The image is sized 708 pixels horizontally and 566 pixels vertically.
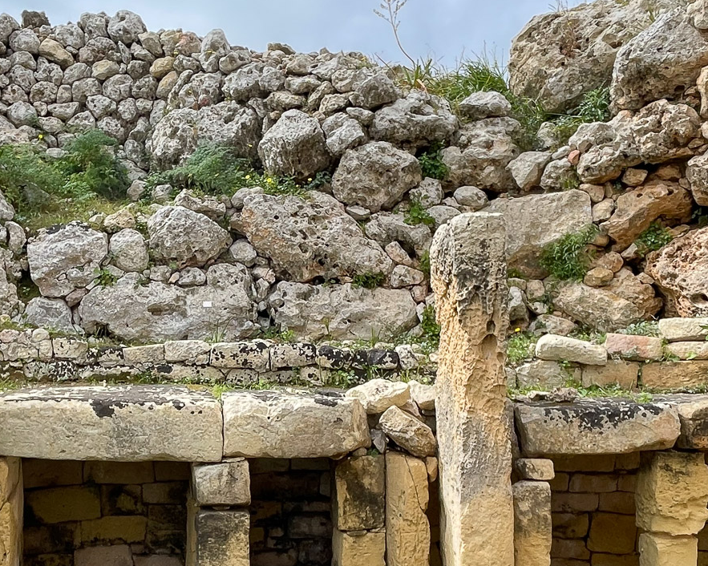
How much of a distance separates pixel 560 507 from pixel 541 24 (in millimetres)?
7951

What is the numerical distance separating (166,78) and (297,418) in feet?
30.1

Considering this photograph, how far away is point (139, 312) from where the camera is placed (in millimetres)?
7935

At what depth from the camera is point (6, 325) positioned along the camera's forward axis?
6.94 metres

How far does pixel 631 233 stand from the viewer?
28.5 feet

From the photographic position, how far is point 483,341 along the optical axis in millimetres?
3853

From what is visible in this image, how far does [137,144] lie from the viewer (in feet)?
36.2

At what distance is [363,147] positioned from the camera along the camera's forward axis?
30.9ft

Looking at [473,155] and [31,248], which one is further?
[473,155]

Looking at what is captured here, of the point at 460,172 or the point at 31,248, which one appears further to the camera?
the point at 460,172

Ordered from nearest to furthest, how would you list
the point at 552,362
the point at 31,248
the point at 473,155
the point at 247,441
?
1. the point at 247,441
2. the point at 552,362
3. the point at 31,248
4. the point at 473,155

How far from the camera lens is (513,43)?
11.2 metres

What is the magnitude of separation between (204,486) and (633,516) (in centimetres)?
423

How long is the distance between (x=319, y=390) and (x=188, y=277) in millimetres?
3798

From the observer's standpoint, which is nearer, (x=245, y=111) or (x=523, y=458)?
(x=523, y=458)

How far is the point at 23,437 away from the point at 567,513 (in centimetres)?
487

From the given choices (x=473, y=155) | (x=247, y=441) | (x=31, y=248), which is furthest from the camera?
(x=473, y=155)

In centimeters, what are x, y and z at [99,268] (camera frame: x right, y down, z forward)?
(-340, -20, 817)

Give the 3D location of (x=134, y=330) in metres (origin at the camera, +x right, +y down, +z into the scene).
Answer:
(-2.86, 0.62, 7.92)

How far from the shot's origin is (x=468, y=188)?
9.64 metres

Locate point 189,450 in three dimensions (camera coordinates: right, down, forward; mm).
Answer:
(-1079, 1100, 3956)

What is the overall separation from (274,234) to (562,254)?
3850mm

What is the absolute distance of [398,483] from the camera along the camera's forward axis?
4.42 metres
